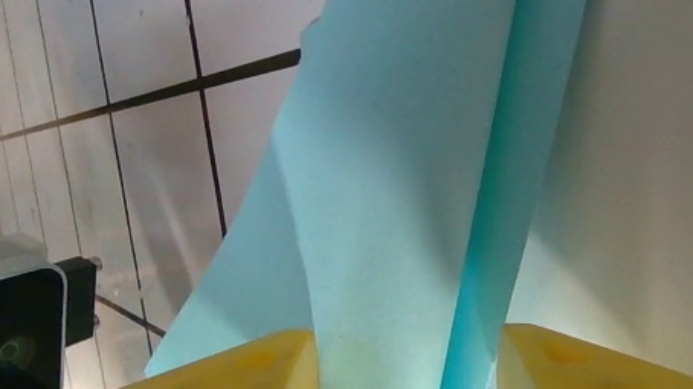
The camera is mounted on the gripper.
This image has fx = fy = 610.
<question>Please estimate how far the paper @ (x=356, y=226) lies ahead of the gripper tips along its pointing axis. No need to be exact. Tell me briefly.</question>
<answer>Looks like 13mm.</answer>
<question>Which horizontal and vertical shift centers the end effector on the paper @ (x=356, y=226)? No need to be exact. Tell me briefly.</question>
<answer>The move is 8mm left and 16mm up.</answer>
